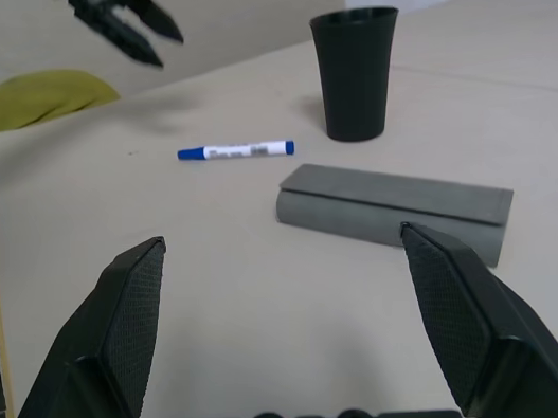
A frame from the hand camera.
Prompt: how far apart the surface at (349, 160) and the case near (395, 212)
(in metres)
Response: approximately 0.14 metres

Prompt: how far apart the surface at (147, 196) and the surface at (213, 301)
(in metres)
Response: approximately 0.18 metres

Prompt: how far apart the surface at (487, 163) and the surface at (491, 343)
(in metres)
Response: approximately 0.32 metres

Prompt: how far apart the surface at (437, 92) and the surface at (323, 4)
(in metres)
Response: approximately 0.91 metres

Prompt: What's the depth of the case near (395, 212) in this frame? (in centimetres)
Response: approximately 28 centimetres

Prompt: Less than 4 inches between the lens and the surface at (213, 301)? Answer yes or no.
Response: no

